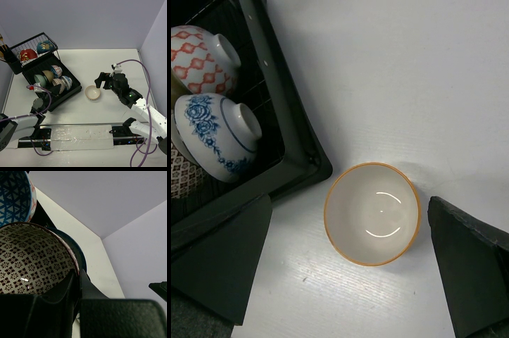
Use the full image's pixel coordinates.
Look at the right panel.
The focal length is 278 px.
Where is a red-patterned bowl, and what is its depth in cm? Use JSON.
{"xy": [198, 56], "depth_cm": 34.7}
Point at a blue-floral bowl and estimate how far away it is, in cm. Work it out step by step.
Pixel: (218, 134)
Endpoints: (190, 156), (243, 103)
Apparent size = sqrt((243 - 190)^2 + (156 - 103)^2) = 75 px
Real size: about 8.8 cm
Depth = focal length * real size / apparent size = 278 * 8.8 / 75 = 32.6 cm
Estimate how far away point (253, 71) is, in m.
0.46
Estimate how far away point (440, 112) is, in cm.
35.4
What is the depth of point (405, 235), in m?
0.34
